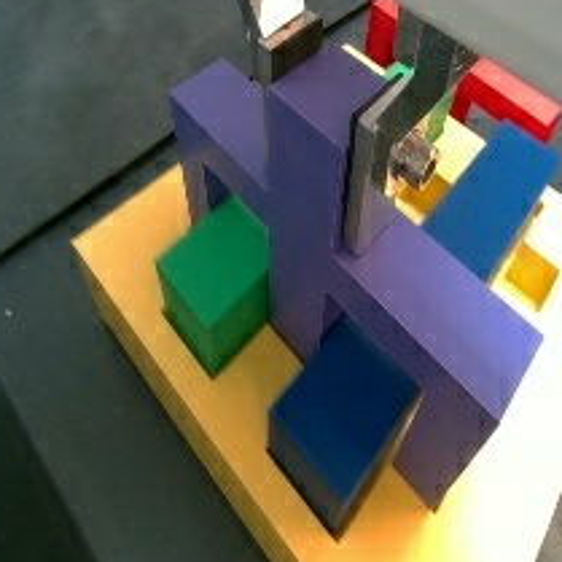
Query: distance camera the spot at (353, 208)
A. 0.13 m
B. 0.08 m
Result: A. 0.13 m
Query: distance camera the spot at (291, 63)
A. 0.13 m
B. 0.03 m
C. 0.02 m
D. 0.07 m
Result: A. 0.13 m
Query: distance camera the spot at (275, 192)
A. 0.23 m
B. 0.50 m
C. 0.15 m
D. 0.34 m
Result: C. 0.15 m
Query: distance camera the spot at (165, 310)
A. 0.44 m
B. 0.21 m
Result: B. 0.21 m
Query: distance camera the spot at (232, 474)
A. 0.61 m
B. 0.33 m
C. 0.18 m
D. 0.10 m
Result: C. 0.18 m
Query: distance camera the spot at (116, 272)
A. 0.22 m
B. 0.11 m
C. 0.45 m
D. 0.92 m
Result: A. 0.22 m
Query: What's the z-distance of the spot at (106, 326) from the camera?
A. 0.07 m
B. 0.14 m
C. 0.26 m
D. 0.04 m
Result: C. 0.26 m
